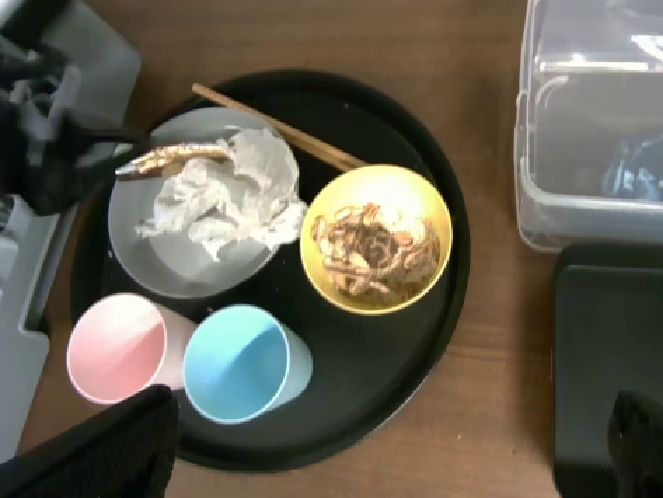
[INFO] the pink cup located at x=132, y=334 along-axis offset from the gripper tips: 21.6 cm
[INFO] L/R offset from the gripper to the pink cup located at x=132, y=334: left: 20.2 cm
